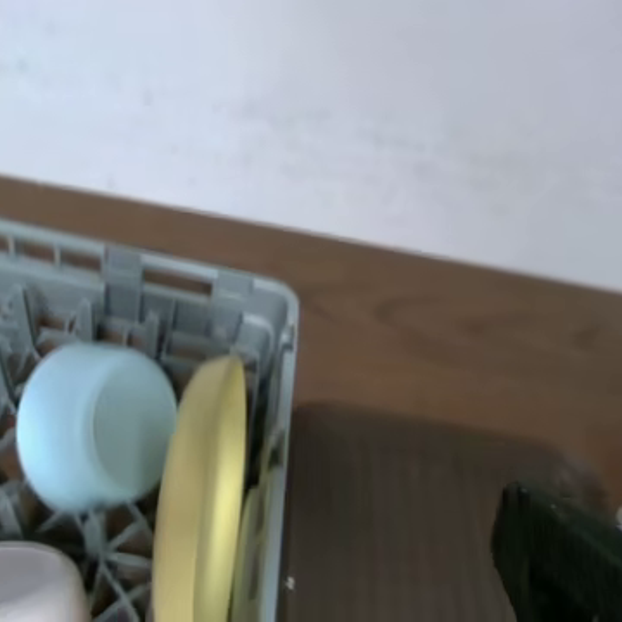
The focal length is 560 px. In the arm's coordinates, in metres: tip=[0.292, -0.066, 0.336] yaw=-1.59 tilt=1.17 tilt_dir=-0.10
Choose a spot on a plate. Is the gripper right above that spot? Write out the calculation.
Plate: at (201, 493)
Going straight down, the gripper lands: below the picture
Offset right in the picture ≈ 0.016 m
Offset up in the picture ≈ 0.064 m
Picture right, in the arm's axes = (cos(yaw), sin(yaw)) = (cos(-1.59), sin(-1.59)) = (-0.019, -1.000)
Picture up, in the arm's axes = (-sin(yaw), cos(yaw)) = (1.000, -0.019)
Move = offset right × picture right + offset up × picture up = 0.016 × (-0.019, -1.000) + 0.064 × (1.000, -0.019) = (0.064, -0.017) m
New position = tip + move = (0.292, -0.066) + (0.064, -0.017) = (0.356, -0.083) m
Length of the move = √(0.064² + (-0.017)²) = 0.066 m
Lined up (within 0.02 m)? 0.066 ≥ 0.02, so no
